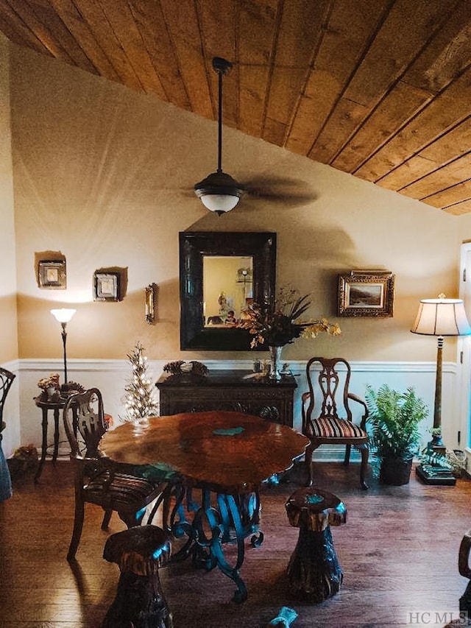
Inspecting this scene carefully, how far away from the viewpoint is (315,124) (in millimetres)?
3264

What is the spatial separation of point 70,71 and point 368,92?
9.51ft

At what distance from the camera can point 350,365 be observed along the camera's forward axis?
4.30 meters

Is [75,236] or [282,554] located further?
[75,236]

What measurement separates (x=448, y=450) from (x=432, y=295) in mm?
1453

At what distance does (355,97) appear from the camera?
2.62m

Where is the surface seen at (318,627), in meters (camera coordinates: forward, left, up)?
(2.23, -0.41, -1.54)

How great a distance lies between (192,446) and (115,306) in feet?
6.95

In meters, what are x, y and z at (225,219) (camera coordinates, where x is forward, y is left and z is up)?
(4.19, 0.09, 0.87)

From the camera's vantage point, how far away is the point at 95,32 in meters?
3.14

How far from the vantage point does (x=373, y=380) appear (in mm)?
4305

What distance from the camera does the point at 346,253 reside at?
4.21 m

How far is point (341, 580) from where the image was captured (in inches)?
99.6

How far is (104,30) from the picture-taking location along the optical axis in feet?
10.0

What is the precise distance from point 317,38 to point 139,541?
2535mm

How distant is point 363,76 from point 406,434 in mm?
2781

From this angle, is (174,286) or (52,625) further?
(174,286)

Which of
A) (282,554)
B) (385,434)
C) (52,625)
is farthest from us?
(385,434)

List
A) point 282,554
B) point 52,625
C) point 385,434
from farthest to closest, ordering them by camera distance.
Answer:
point 385,434
point 282,554
point 52,625

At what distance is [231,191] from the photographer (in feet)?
10.6

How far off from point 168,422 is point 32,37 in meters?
3.30

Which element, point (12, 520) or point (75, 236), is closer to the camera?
point (12, 520)

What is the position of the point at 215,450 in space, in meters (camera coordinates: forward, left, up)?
(2.48, 0.11, -0.75)
